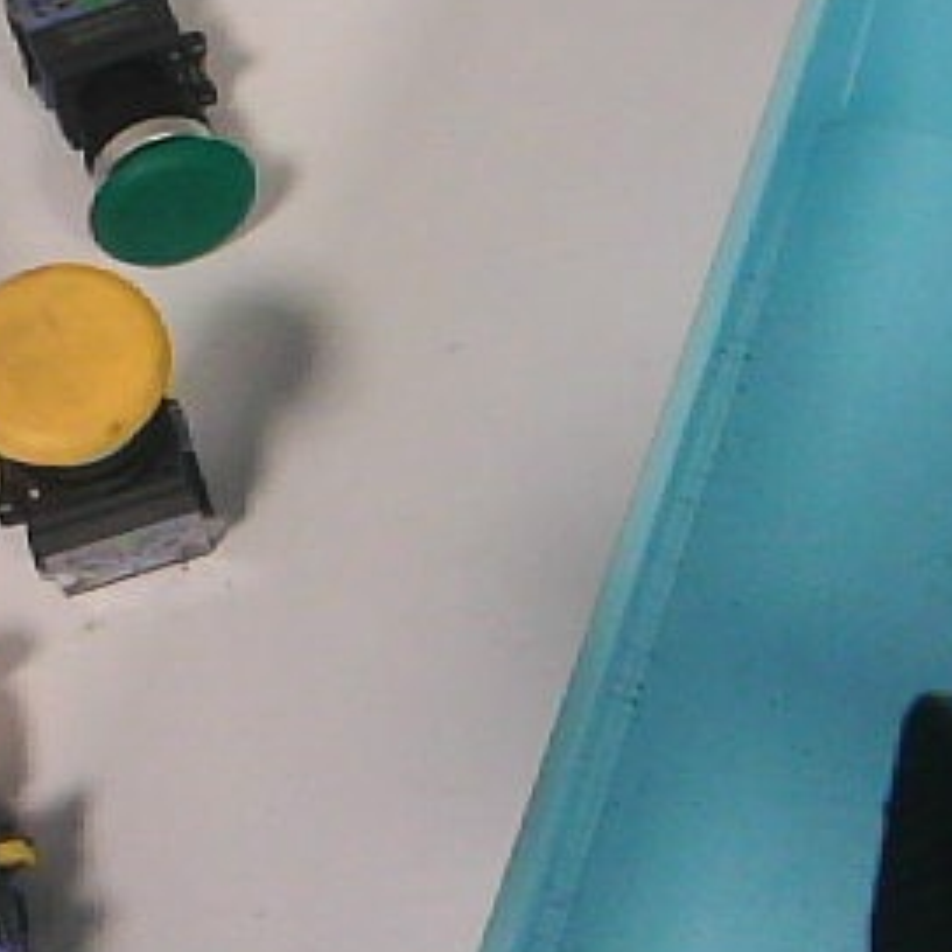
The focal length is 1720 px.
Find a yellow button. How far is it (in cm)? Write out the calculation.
Position in the image: (61, 369)
Opposite edges: (61, 264), (61, 463)
Apparent size = 463 − 264 = 199 px
Real size ≈ 3.7 cm
Distance = focal length × real size ÷ apparent size = 1720 × 3.7 ÷ 199 = 32.0 cm
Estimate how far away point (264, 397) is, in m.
0.386
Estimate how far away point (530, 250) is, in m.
0.402
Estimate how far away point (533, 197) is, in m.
0.408
